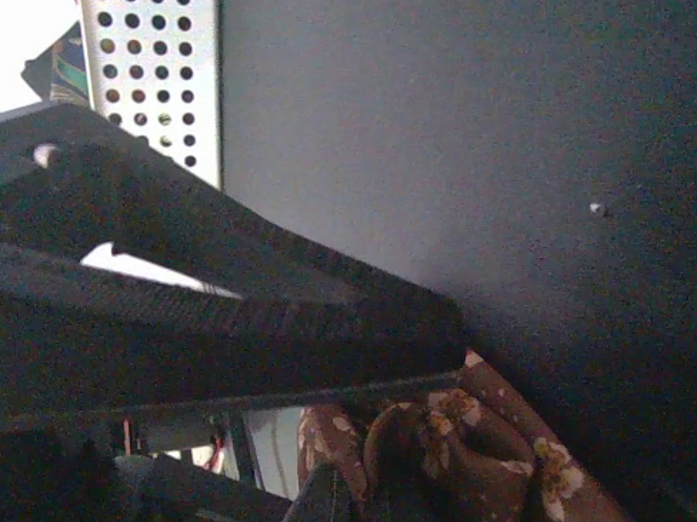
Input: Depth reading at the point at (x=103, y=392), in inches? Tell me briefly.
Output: Around 2.4 in.
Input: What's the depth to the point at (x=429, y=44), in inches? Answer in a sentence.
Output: Its depth is about 4.5 in.
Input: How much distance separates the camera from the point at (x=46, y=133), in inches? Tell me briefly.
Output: 3.6 in, roughly.
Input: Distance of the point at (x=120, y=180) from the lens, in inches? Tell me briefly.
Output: 3.8 in or so.
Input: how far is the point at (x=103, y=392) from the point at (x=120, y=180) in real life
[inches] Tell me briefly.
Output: Roughly 1.8 in.
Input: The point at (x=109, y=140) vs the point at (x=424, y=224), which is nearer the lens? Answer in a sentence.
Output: The point at (x=109, y=140) is closer to the camera.
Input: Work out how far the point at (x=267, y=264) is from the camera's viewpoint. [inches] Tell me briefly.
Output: Looks like 3.5 in.
